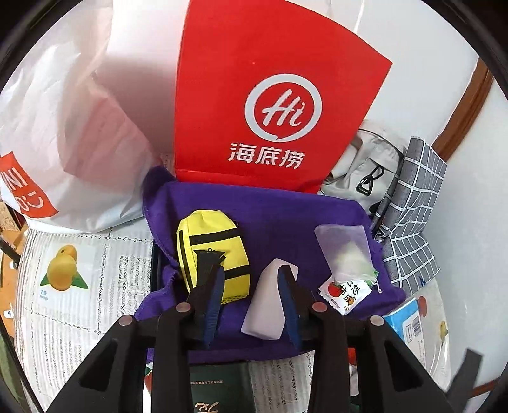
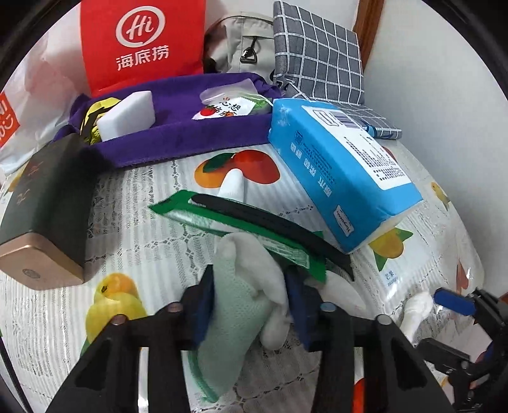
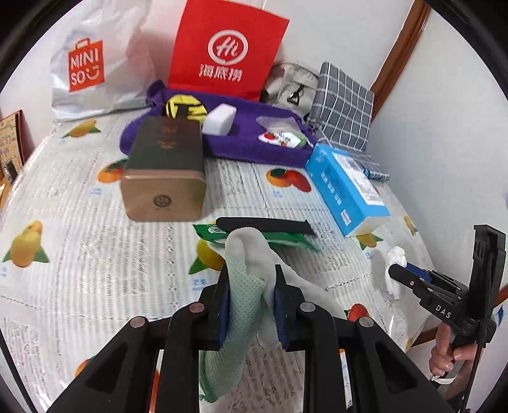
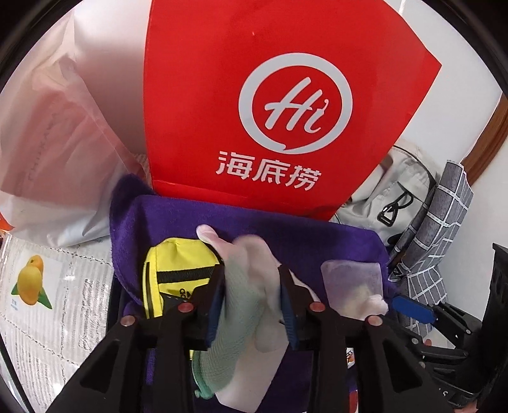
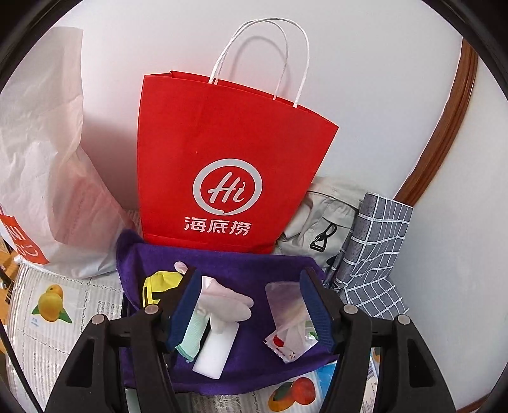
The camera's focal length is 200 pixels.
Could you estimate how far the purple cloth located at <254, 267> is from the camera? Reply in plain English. It's 0.333 metres away.
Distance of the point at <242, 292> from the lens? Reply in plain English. It's 0.307 metres away.
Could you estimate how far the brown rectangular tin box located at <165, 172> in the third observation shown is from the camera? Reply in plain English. 0.152 metres from the camera.
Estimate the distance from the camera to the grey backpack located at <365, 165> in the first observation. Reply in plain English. It's about 0.290 metres away.
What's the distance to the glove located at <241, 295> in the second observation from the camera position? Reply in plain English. Depth: 0.092 metres.
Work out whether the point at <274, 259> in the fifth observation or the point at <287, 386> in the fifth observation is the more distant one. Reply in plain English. That would be the point at <274, 259> in the fifth observation.
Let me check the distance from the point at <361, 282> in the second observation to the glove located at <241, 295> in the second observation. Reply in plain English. They're about 0.101 metres apart.
